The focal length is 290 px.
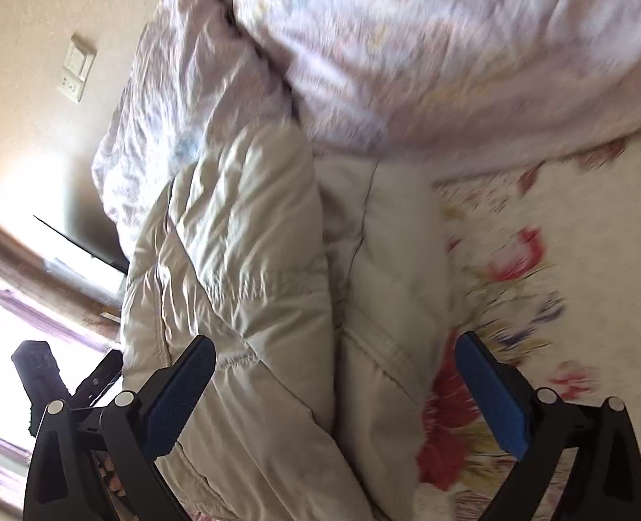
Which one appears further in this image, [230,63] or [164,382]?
[230,63]

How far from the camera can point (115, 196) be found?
0.53 meters

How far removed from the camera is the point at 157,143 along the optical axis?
1.204ft

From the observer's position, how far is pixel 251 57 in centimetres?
24.2

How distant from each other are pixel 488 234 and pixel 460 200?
0.03m

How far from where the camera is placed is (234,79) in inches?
10.02

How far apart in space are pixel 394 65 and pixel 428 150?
0.275 feet

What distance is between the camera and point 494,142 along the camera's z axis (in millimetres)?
158

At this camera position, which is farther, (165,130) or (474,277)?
(165,130)

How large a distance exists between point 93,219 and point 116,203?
45.3 cm

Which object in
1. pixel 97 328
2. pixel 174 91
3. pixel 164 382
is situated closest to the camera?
pixel 164 382

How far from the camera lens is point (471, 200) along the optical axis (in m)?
0.16

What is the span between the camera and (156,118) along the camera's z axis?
1.080ft

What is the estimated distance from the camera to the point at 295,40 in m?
0.23

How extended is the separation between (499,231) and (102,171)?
0.78 metres

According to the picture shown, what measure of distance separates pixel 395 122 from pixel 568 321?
0.20 metres

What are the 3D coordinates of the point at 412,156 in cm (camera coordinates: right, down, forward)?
(6.8, -7.8, 19.9)

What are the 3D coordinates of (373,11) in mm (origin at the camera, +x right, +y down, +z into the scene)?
(40, -201, 165)

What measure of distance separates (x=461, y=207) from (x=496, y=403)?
5.05 inches

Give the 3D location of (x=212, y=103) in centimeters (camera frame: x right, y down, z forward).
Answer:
(-12.5, -17.6, 27.7)

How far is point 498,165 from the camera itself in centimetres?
15.4

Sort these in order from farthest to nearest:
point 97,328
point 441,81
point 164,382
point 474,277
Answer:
point 97,328, point 441,81, point 474,277, point 164,382
